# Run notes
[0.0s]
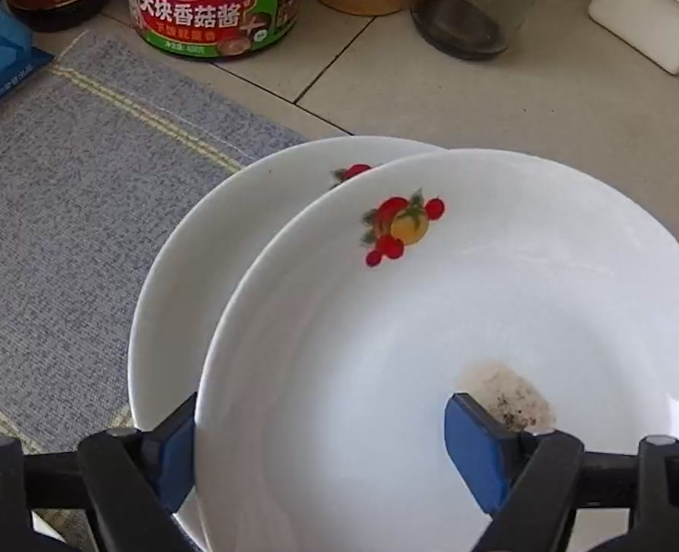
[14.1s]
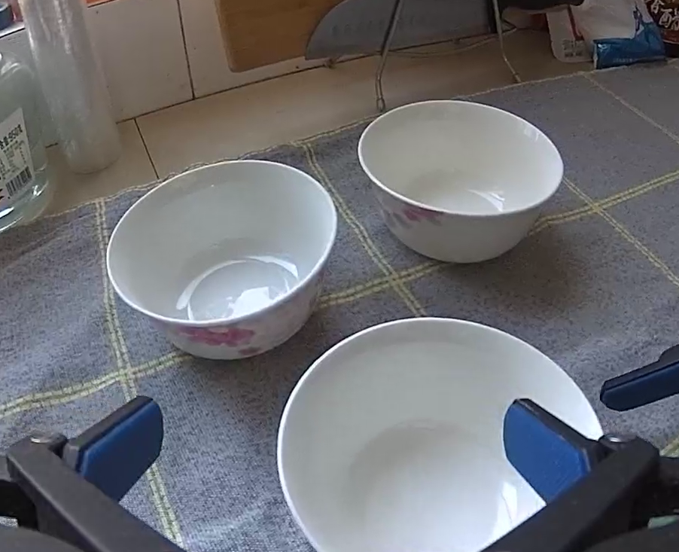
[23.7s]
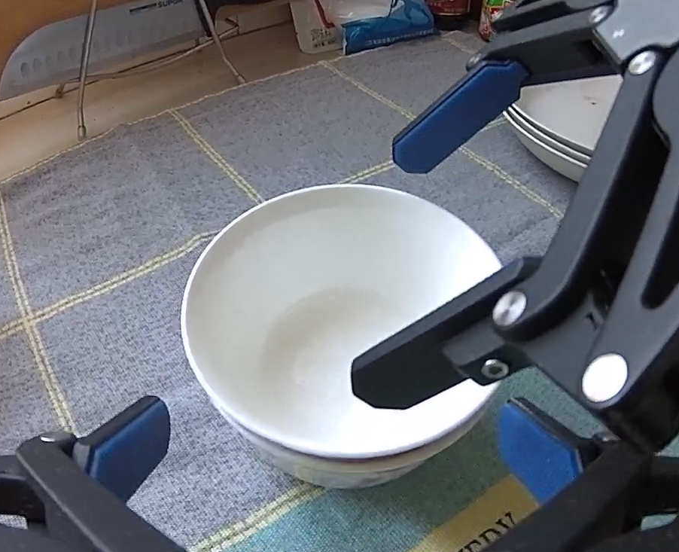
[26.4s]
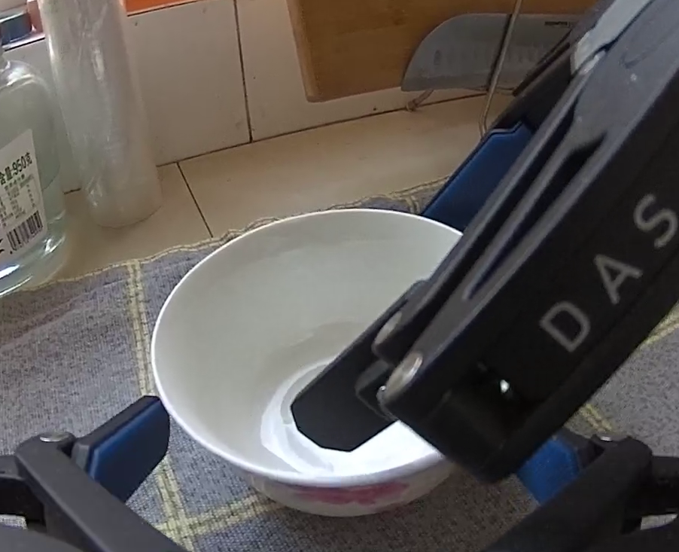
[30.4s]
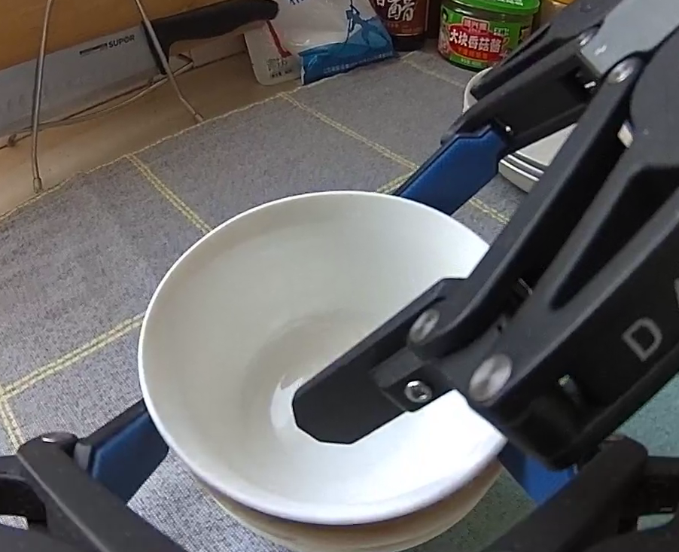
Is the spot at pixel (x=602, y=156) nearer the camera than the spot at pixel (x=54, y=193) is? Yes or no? Yes
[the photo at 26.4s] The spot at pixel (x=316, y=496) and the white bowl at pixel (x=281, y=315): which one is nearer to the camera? spot at pixel (x=316, y=496)
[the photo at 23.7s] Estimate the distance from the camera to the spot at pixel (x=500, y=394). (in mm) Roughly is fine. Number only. 249
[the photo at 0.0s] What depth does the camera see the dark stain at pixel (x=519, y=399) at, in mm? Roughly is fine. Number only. 167
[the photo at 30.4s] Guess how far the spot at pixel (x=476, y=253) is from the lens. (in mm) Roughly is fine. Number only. 167
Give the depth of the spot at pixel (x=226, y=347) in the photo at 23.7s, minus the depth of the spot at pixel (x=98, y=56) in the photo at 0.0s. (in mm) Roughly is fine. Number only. -84
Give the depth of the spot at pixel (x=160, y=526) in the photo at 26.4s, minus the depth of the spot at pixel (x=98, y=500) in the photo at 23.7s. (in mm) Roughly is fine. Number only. 85
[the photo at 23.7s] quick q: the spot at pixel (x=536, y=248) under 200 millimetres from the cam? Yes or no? No
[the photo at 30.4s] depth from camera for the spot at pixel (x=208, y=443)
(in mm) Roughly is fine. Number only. 140
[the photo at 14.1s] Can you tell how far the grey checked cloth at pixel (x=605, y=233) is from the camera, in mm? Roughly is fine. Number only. 330
